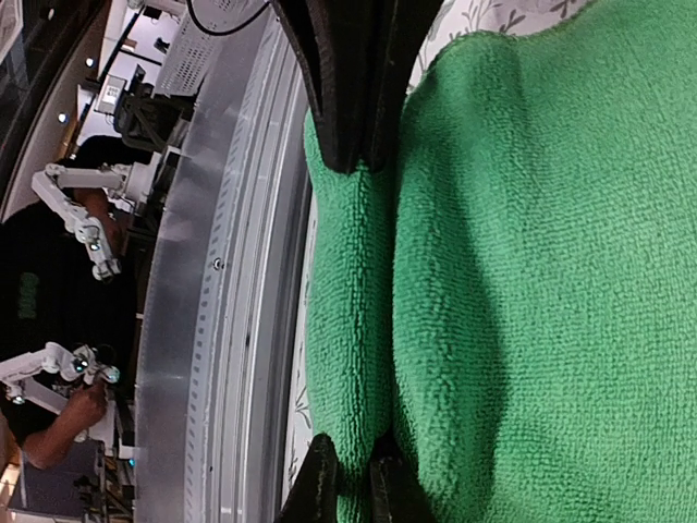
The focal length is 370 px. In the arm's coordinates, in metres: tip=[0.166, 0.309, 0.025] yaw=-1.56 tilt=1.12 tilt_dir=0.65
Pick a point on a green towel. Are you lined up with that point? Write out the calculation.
Green towel: pixel (524, 258)
Spot straight below the gripper: (379, 445)
Gap right in the image: about 0.051 m
Gap up in the image: about 0.041 m
Image right, in the arm's axes = (cos(yaw), sin(yaw)) = (cos(-1.56), sin(-1.56)) = (0.011, -1.000)
Image up, in the arm's axes = (-sin(yaw), cos(yaw)) = (1.000, 0.011)
Move = gap right * image right + gap up * image up = 0.051 * (0.011, -1.000) + 0.041 * (1.000, 0.011) = (0.042, -0.051) m
Target = tip + move = (0.166, 0.309) + (0.042, -0.051) = (0.208, 0.258) m
Length of the move = sqrt(0.042^2 + (-0.051)^2) = 0.066 m
Lined up (within 0.02 m)? 0.066 >= 0.02, so no
